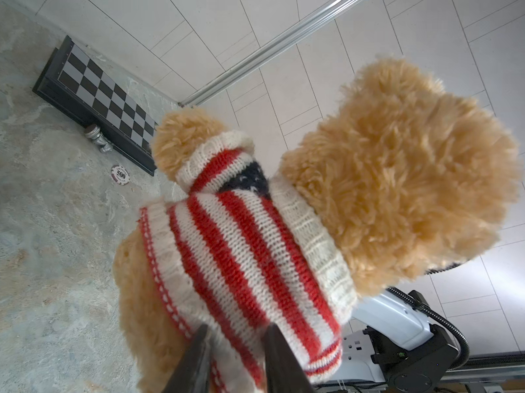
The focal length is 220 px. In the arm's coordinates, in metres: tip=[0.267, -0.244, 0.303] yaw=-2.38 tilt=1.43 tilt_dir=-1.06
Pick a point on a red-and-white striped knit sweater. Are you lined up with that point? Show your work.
Red-and-white striped knit sweater: at (240, 245)
Where the gripper would land if lowered straight down: (235, 336)
Offset right in the picture ≈ -0.022 m, after correcting for the viewing angle (in raw pixels, the point is right of the landing spot)
Offset up in the picture ≈ 0.024 m
Picture right, in the arm's axes = (cos(yaw), sin(yaw)) = (cos(-2.38), sin(-2.38)) = (-0.724, -0.690)
Picture up, in the arm's axes = (-sin(yaw), cos(yaw)) = (0.690, -0.724)
Move = offset right × picture right + offset up × picture up = -0.022 × (-0.724, -0.690) + 0.024 × (0.690, -0.724) = (0.032, -0.002) m
New position = tip + move = (0.267, -0.244) + (0.032, -0.002) = (0.299, -0.246) m
Length of the move = √(0.032² + (-0.002)²) = 0.032 m
Lined up (within 0.02 m)? 0.032 ≥ 0.02, so no
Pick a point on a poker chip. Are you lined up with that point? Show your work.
Poker chip: at (120, 174)
Where the gripper would land if lowered straight down: (235, 336)
Offset right in the picture ≈ 0.019 m, after correcting for the viewing angle (in raw pixels, the point is left of the landing spot)
Offset up in the picture ≈ 0.345 m
Picture right, in the arm's axes = (cos(yaw), sin(yaw)) = (cos(-2.38), sin(-2.38)) = (-0.724, -0.690)
Picture up, in the arm's axes = (-sin(yaw), cos(yaw)) = (0.690, -0.724)
Move = offset right × picture right + offset up × picture up = 0.019 × (-0.724, -0.690) + 0.345 × (0.690, -0.724) = (0.224, -0.263) m
New position = tip + move = (0.267, -0.244) + (0.224, -0.263) = (0.491, -0.507) m
Length of the move = √(0.224² + (-0.263)²) = 0.345 m
Lined up (within 0.02 m)? 0.345 ≥ 0.02, so no
